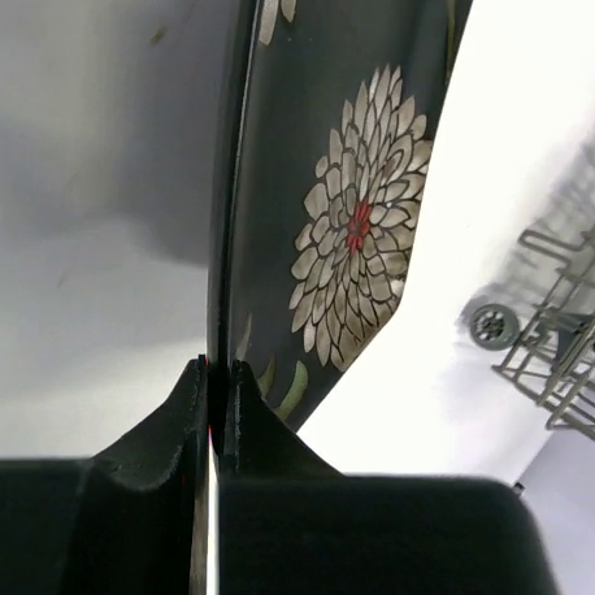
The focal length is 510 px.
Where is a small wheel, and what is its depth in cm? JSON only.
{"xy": [494, 325], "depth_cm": 37.7}
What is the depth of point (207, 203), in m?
0.215
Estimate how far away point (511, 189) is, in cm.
34.2
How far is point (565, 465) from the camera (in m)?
0.805
